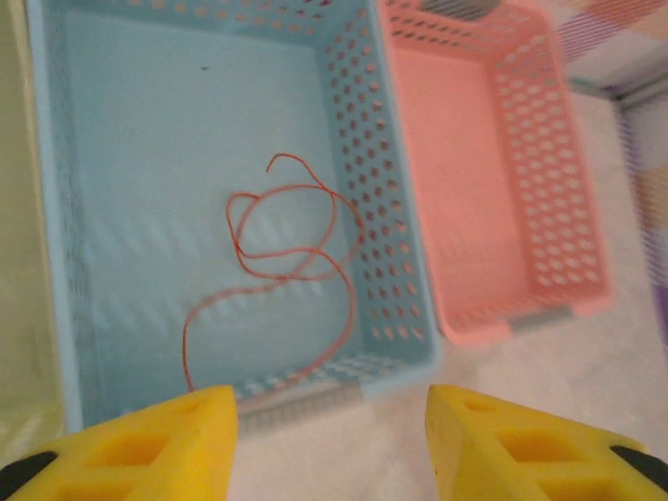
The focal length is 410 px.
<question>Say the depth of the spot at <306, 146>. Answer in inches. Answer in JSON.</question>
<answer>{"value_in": 13}</answer>
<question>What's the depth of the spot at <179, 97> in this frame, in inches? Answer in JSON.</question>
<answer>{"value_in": 12}</answer>
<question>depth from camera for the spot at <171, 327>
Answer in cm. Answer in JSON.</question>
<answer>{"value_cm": 27}</answer>
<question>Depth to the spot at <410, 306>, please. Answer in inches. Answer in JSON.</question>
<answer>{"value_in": 11}</answer>
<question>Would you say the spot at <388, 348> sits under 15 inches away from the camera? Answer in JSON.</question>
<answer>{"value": true}</answer>
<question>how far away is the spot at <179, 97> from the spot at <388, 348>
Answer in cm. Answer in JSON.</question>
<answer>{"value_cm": 24}</answer>
